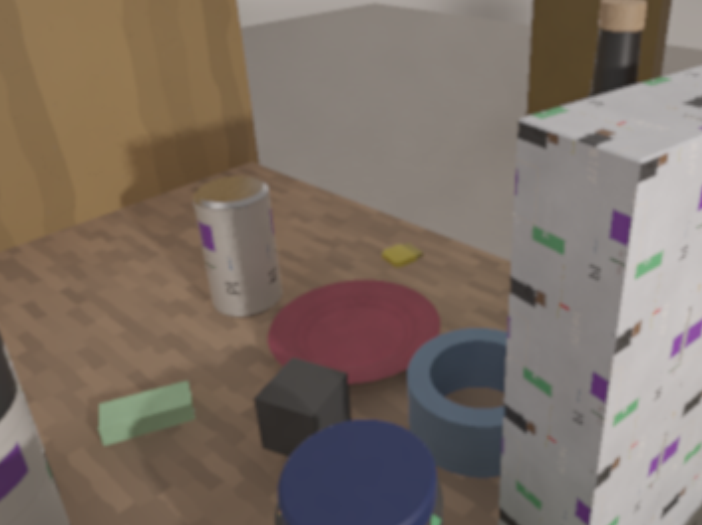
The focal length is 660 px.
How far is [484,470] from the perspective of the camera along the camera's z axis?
1.511 feet

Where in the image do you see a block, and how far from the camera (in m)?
(146, 412), 0.533 m

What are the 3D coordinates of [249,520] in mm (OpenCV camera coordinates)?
(-62, 166, 459)

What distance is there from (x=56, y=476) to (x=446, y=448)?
274 millimetres

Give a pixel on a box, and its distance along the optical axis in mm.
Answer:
(655, 319), 253 mm

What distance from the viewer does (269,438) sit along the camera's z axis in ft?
1.643

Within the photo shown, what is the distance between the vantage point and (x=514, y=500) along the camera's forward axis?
1.123 feet

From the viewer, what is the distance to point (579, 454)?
28.3 centimetres

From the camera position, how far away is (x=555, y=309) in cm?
26.5

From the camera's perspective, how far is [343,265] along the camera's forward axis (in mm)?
726

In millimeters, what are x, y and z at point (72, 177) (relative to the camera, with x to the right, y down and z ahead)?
(-323, -104, 833)

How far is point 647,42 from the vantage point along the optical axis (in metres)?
2.444

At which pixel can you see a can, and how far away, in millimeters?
(239, 245), 613 millimeters

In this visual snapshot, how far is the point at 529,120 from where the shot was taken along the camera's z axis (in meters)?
0.243
